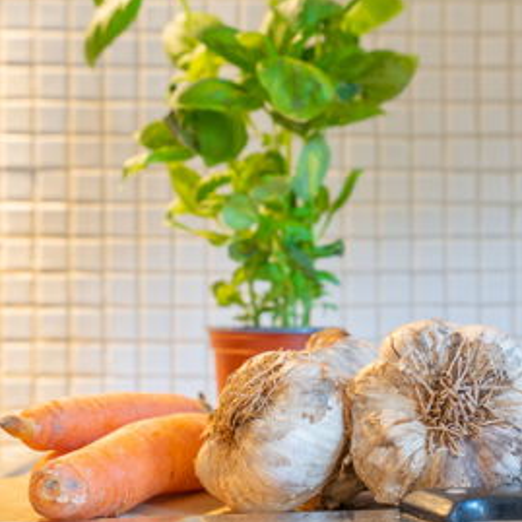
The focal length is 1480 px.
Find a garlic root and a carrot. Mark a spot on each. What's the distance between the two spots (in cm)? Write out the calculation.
Garlic root: at (445, 412), depth ≈ 49.1 cm
Carrot: at (90, 418), depth ≈ 56.8 cm
Offset across the image ≈ 13.0 cm
Depth offset = 56.8 − 49.1 = 7.7 cm
Total distance = √(offset across the image² + depth offset²) = √(13.0² + 7.7²) = 15.1 cm
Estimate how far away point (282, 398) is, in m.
0.50
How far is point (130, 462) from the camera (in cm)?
51.6
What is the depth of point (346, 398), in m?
0.51
